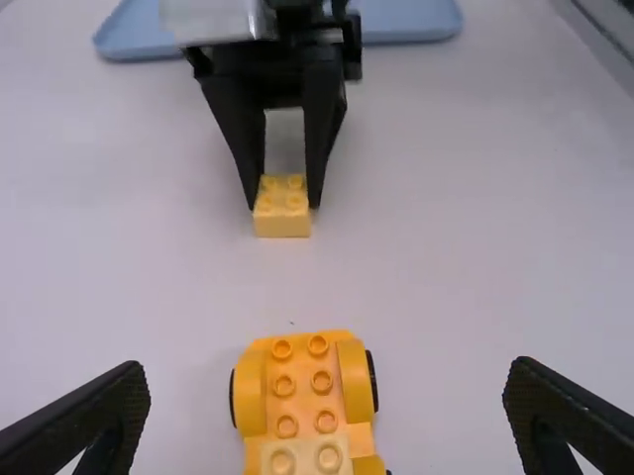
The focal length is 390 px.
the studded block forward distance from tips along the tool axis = 14 centimetres.
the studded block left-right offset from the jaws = Left by 3 centimetres.
